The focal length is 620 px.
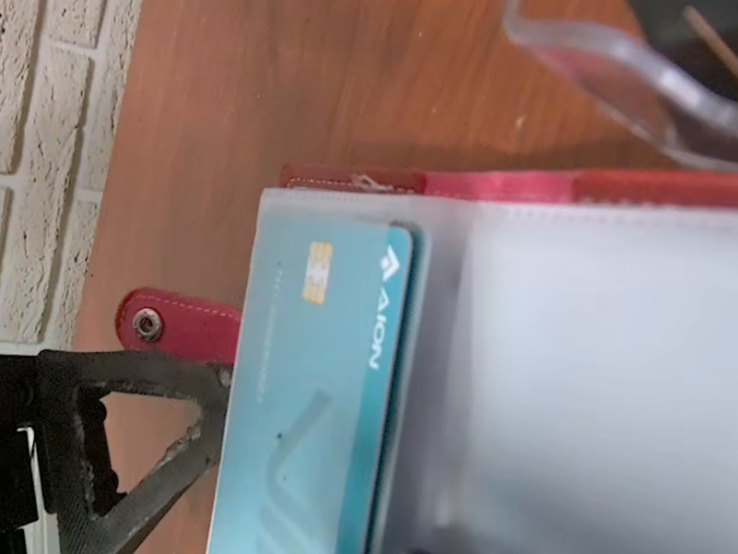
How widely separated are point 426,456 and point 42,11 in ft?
1.65

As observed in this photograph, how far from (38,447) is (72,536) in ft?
0.09

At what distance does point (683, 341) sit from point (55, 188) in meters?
0.54

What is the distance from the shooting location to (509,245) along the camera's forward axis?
0.09 metres

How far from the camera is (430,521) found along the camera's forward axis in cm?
9.4

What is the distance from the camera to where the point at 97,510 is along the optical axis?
0.18m

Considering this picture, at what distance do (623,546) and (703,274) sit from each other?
2.8 cm

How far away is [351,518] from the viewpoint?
0.335 feet

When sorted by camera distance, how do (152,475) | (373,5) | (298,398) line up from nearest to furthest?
(298,398)
(373,5)
(152,475)

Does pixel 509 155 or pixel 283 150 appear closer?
pixel 509 155

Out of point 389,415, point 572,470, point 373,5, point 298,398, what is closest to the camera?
point 572,470

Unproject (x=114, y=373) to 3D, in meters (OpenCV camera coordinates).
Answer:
(-0.075, 0.026, 0.175)

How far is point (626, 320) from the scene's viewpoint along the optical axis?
0.241ft

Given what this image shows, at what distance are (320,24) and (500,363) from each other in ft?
0.39

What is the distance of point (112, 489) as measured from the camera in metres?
0.18

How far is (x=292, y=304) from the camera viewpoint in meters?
0.12

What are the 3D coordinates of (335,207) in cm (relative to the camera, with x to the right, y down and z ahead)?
(-0.7, -1.2, 11.7)

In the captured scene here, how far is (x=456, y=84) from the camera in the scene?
11.9 cm

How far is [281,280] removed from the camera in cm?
12.8

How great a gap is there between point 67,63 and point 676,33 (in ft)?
1.71

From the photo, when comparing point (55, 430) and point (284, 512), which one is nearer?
point (284, 512)

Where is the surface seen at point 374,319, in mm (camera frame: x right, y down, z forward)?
(0, 6, 101)

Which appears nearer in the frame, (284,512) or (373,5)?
(284,512)
